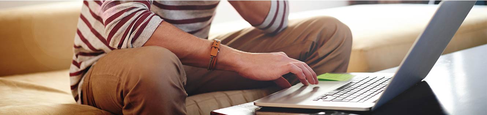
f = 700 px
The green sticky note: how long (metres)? 0.08 meters
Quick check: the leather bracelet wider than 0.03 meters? No
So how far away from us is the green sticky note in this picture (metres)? 1.54 meters
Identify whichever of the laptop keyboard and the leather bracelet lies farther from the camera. The leather bracelet
